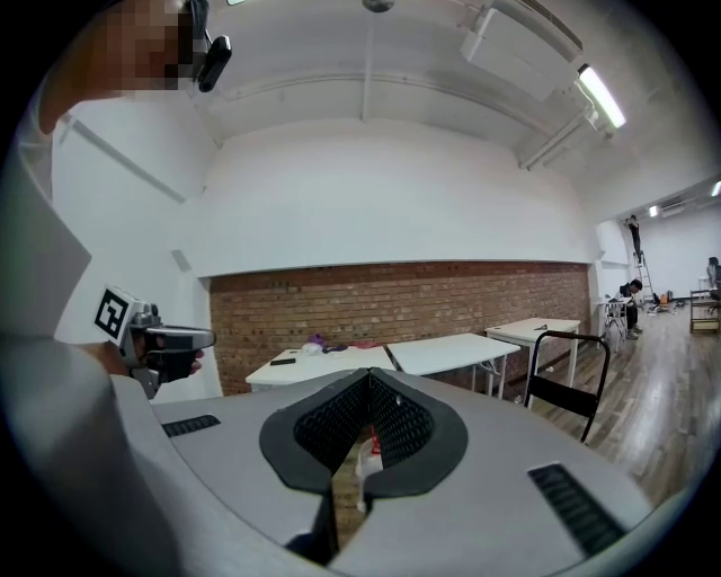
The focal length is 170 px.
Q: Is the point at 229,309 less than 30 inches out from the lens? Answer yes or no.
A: No
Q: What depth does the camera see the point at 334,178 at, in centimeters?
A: 131.5 centimeters
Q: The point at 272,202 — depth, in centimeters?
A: 126.9 centimeters
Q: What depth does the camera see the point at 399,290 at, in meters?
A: 1.430 meters
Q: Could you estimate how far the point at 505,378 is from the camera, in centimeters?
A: 139.7 centimeters
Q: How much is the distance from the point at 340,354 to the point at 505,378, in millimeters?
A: 1752 millimeters
